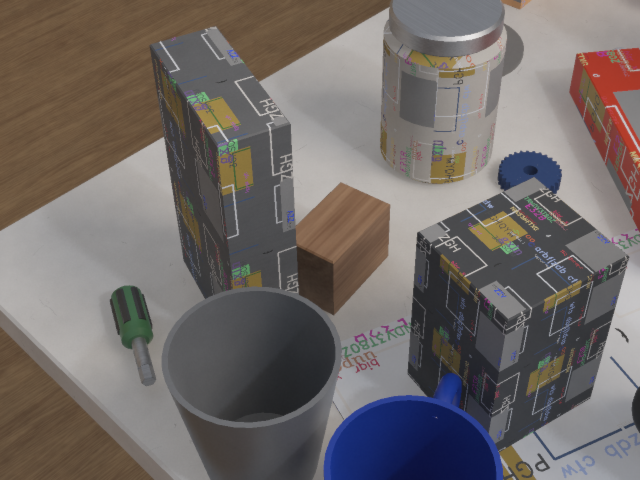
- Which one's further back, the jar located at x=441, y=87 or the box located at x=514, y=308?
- The jar.
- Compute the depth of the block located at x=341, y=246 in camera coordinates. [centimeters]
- That's 61.2cm.
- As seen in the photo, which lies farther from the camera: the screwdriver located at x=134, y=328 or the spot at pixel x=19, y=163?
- The spot at pixel x=19, y=163, it's more distant.
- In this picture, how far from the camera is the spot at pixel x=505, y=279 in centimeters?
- Maybe 49.5cm.
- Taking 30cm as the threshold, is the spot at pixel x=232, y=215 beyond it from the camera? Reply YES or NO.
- YES
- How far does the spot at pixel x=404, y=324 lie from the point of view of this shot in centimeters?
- Estimated at 62.9cm.
